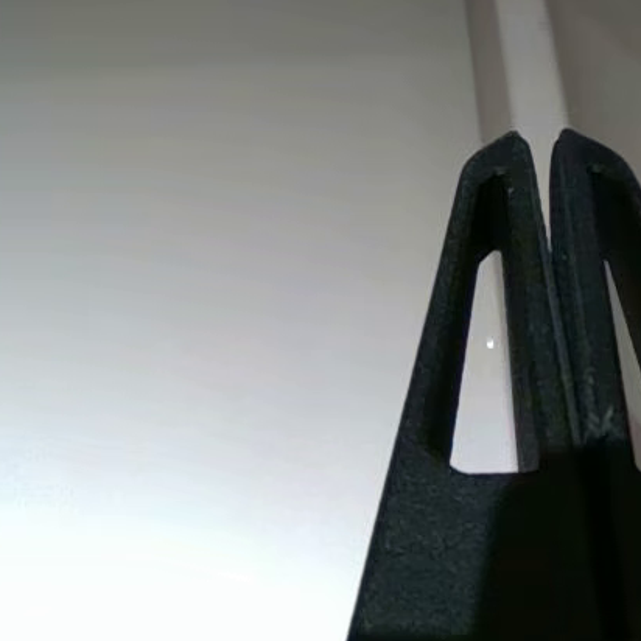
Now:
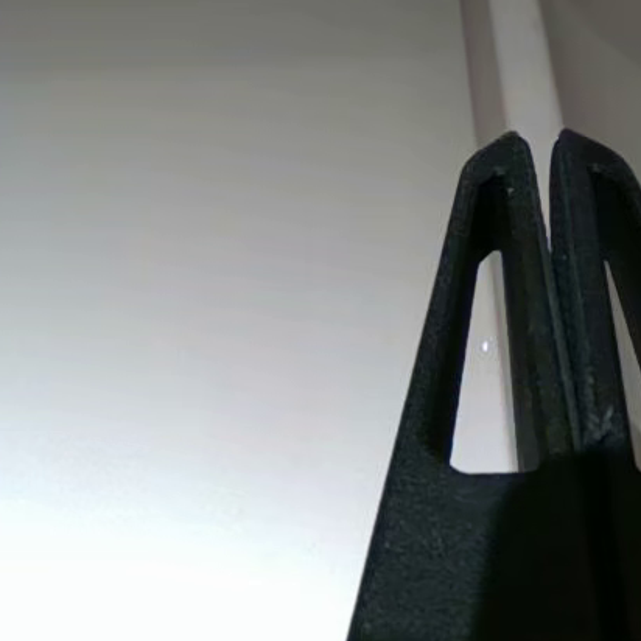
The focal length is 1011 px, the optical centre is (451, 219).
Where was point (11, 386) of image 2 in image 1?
[12, 387]
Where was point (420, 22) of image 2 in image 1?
[425, 20]
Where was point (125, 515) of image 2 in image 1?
[127, 518]
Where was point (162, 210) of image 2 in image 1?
[164, 209]
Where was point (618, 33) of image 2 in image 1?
[624, 31]
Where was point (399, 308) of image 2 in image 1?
[403, 309]
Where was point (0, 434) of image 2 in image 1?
[1, 436]
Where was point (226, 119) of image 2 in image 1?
[229, 117]
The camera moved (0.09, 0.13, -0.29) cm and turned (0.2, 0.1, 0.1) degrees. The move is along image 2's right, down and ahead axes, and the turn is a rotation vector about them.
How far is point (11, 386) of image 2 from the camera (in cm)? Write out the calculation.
In image 1: (12, 387)
Lens distortion: small
With the camera's turn undone = (12, 387) rotated by (-0.2, -0.1, -0.1) degrees = (10, 392)
Disparity in y = 392 - 386 = 6 px, too small to triangulate
Depth ~ 30.5 cm
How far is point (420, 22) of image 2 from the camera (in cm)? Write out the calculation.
In image 1: (425, 20)
Lens distortion: small
With the camera's turn undone = (425, 20) rotated by (-0.2, -0.1, -0.1) degrees = (423, 24)
Disparity in x = 423 - 420 = 3 px, too small to triangulate
Depth ~ 40.3 cm
